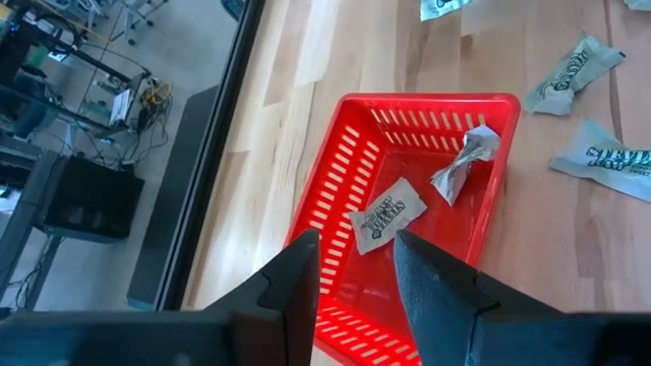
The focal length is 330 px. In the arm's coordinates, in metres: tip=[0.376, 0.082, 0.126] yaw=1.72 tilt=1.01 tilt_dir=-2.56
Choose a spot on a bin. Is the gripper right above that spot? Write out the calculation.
Bin: pixel (336, 203)
Going straight down, the gripper lands at: (457, 301)
Error right in the picture ≈ -0.061 m
Error up in the picture ≈ 0.068 m
Picture right, in the arm's axes = (cos(yaw), sin(yaw)) = (cos(1.72), sin(1.72)) = (-0.149, 0.989)
Picture up, in the arm's axes = (-sin(yaw), cos(yaw)) = (-0.989, -0.149)
Move = error right × picture right + error up × picture up = -0.061 × (-0.149, 0.989) + 0.068 × (-0.989, -0.149) = (-0.058, -0.070) m
New position = tip + move = (0.376, 0.082) + (-0.058, -0.070) = (0.318, 0.012) m
Distance to move = √((-0.058)² + (-0.070)²) = 0.091 m
Lined up (within 0.02 m)? 0.091 ≥ 0.02, so no
